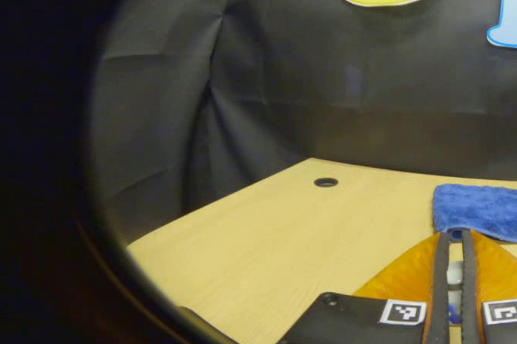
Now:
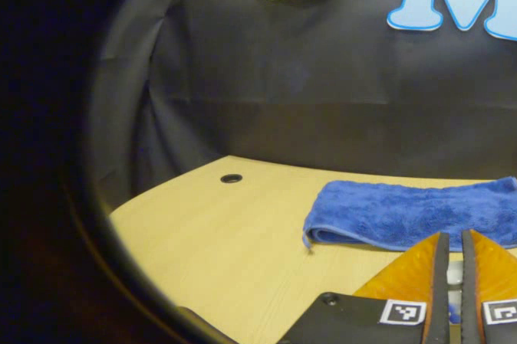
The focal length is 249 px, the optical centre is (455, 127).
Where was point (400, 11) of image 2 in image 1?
[498, 29]
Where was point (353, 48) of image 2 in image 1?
[454, 60]
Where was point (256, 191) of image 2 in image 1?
[358, 194]
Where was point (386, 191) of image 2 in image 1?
[495, 192]
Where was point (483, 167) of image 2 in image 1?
out of view
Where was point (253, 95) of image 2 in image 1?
[345, 100]
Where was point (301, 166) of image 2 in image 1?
[392, 169]
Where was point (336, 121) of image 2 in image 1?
[436, 128]
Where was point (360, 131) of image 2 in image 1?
[460, 137]
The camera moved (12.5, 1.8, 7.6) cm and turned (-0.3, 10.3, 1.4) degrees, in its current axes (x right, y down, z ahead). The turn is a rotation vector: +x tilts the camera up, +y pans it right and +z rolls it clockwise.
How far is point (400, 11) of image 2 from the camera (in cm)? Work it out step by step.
In image 1: (498, 29)
Lens distortion: too large to triangulate
Depth by eye ≈ 53.1 cm
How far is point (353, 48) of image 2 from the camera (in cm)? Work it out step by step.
In image 1: (454, 60)
Lens distortion: too large to triangulate
Depth by eye ≈ 53.2 cm
